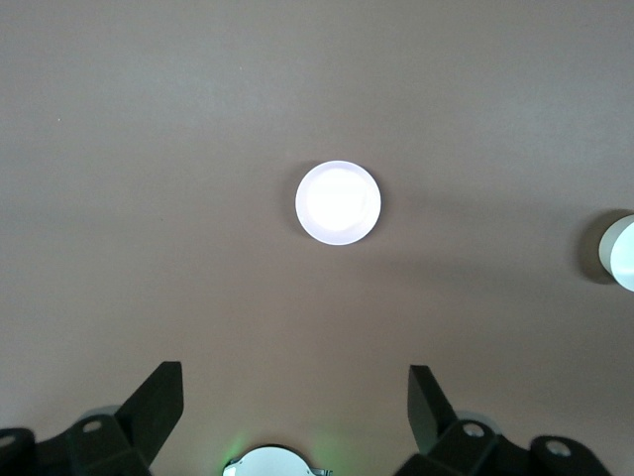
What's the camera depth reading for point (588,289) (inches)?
23.4
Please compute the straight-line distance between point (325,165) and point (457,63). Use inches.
8.9
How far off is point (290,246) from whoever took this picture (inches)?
23.9
